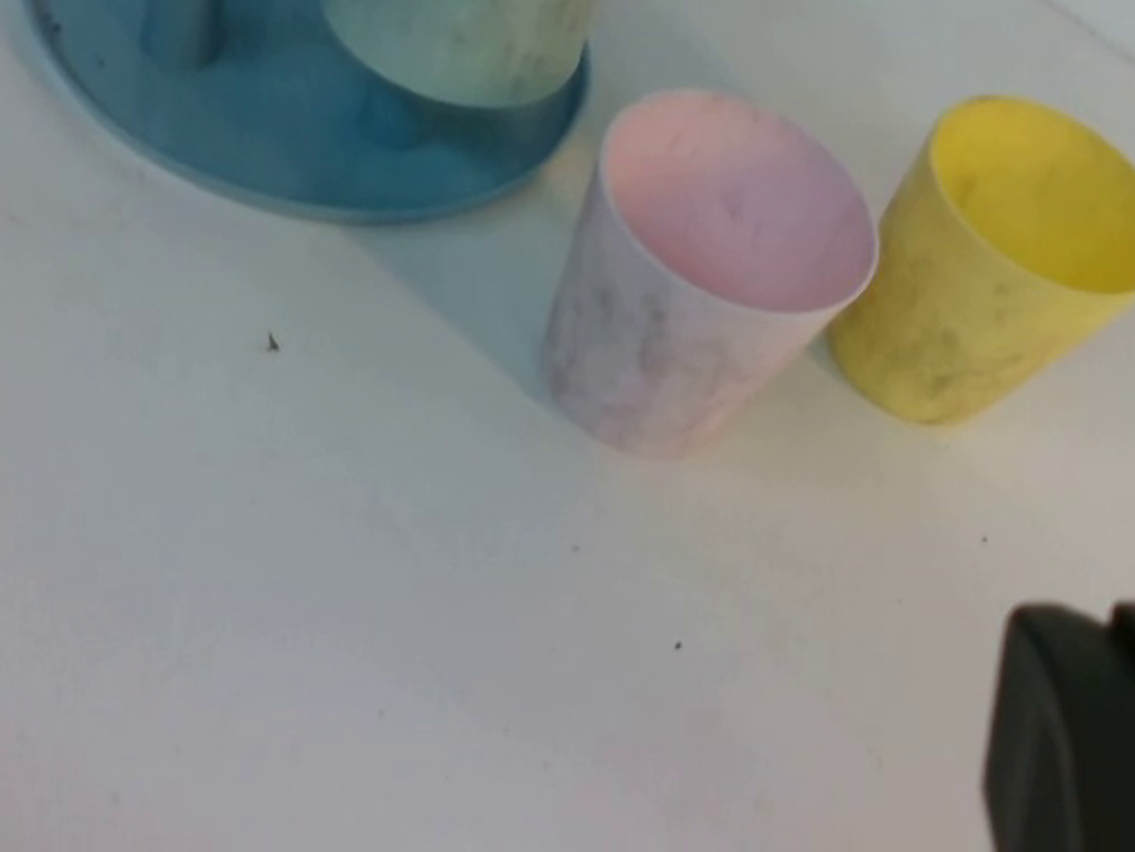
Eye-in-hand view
Does the pink cup at [726, 241] stretch wider than 200 millimetres?
=> nope
Does the yellow cup at [1022, 234] stretch wider than 120 millimetres?
=> nope
What is the maximum extent of the yellow cup at [1022, 234]? (Unit: mm) Roughly is fine. Say it as you would aloud.
=> one hundred six millimetres
